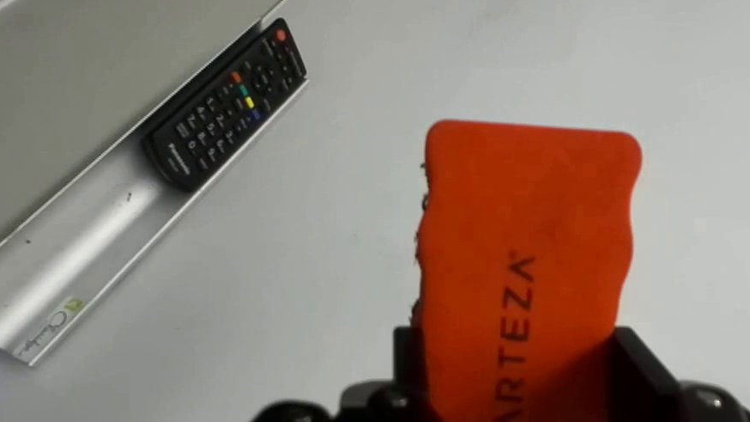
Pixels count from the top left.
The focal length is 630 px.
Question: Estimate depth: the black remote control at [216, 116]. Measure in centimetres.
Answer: The camera is 47.0 cm from the black remote control at [216, 116].

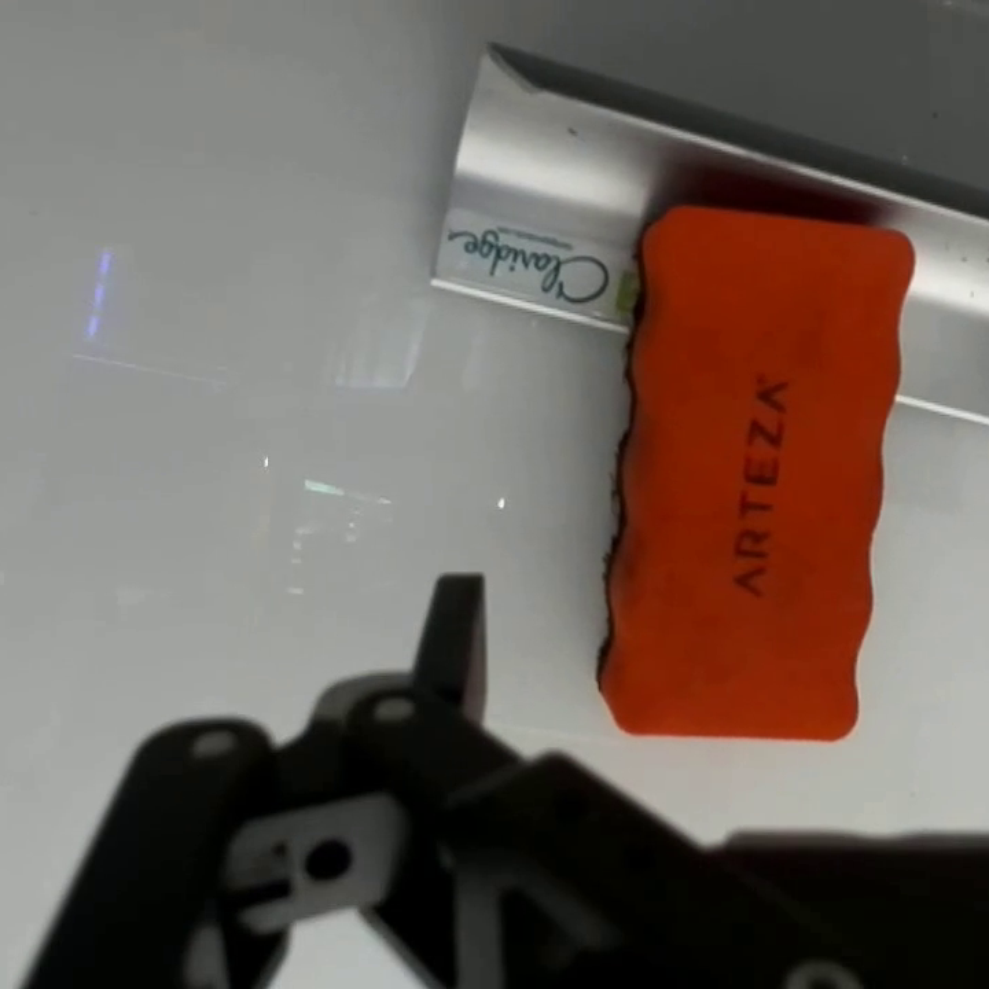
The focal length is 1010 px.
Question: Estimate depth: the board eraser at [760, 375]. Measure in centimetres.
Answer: The camera is 21.1 cm from the board eraser at [760, 375].

